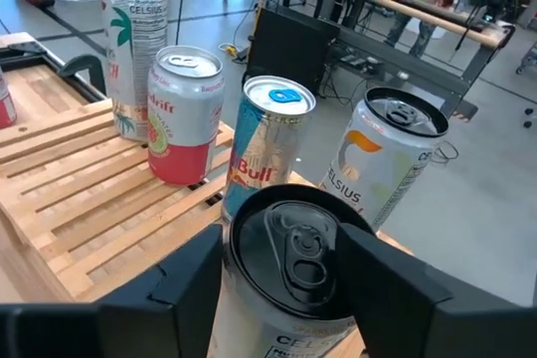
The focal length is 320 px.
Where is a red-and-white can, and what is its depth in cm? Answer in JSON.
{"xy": [186, 81], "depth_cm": 24.9}
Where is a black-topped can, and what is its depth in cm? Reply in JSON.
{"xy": [285, 314], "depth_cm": 9.0}
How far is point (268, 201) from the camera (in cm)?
12.1
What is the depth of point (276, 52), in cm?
242.3
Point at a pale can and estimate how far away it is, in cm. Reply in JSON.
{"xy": [134, 18], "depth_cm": 26.9}
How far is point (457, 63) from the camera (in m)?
2.313
